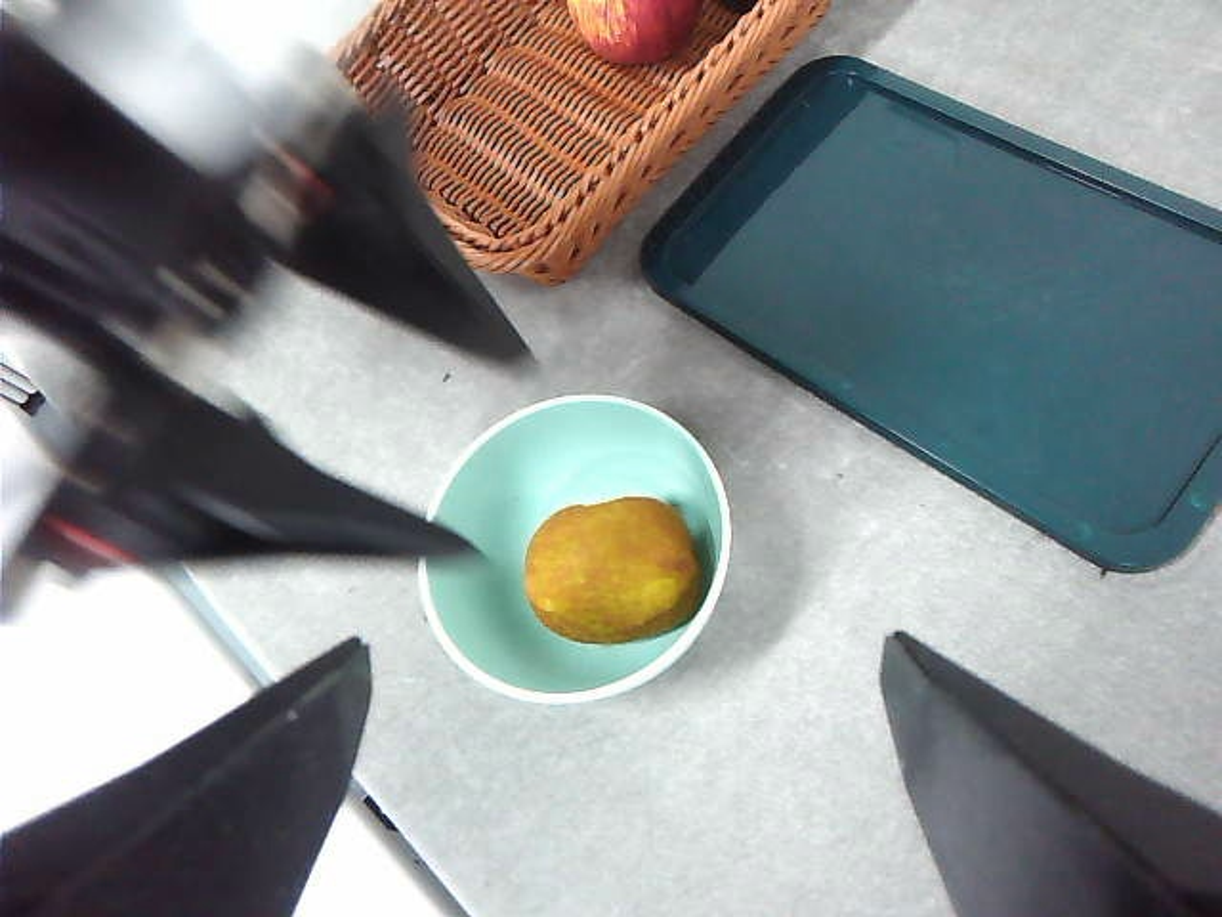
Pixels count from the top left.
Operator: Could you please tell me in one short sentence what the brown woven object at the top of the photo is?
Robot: It is a wicker basket.
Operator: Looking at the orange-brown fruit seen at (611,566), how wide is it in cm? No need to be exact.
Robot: about 7cm
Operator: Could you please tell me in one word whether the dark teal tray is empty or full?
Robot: Empty
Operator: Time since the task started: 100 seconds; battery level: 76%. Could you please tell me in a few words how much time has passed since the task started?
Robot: 100 seconds
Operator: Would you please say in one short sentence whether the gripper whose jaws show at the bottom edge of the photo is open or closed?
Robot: The gripper is open.
